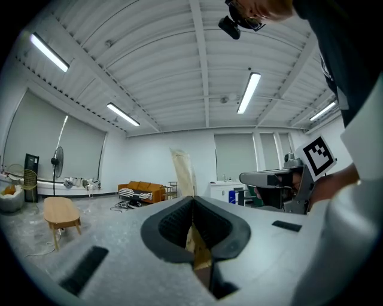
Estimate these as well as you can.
excess range of the spot at pixel column 123, row 127 relative to the spot at pixel column 170, row 94 (metres) = 1.52
camera-to-spot at pixel column 170, row 103 distance (metres) = 2.35
deeper object, the spot at pixel column 233, row 88 vs the spot at pixel column 259, row 147 = spot at pixel column 259, row 147
